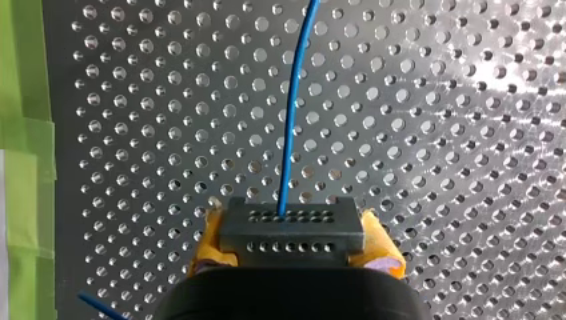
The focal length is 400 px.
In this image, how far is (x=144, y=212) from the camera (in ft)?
1.030

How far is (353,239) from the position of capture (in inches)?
4.82

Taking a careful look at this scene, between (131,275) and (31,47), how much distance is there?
18.7 centimetres

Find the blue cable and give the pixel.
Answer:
[291,120]

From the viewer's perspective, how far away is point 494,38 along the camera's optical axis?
264 mm

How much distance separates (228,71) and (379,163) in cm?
12.7

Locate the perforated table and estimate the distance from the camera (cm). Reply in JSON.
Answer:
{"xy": [454, 132], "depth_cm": 28.3}

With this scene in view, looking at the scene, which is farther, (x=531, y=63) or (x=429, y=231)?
(x=429, y=231)

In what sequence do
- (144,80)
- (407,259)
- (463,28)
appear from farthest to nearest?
(407,259)
(144,80)
(463,28)

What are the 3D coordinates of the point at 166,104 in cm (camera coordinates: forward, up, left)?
(29.1, 4.8, 8.6)

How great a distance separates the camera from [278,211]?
0.132 metres

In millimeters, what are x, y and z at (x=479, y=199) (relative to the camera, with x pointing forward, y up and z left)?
(292, -20, -141)

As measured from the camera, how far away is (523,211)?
292mm

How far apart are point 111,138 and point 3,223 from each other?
0.401 ft

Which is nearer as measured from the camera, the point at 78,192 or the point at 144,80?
the point at 144,80

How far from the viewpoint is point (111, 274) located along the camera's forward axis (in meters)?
0.330

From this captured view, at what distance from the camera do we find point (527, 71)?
269 millimetres

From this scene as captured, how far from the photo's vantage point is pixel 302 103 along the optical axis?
0.938 ft

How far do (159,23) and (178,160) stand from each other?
97mm
